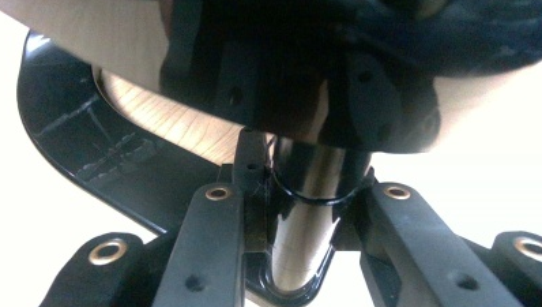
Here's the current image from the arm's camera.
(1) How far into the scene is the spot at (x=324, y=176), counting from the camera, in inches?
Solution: 3 inches
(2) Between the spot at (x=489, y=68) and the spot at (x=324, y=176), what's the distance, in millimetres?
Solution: 39 millimetres
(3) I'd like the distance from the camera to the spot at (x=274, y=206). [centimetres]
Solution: 8 centimetres
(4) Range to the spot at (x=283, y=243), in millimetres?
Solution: 88 millimetres
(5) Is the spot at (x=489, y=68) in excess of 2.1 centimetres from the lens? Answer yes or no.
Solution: Yes
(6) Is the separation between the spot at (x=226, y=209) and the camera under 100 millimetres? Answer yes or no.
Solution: Yes
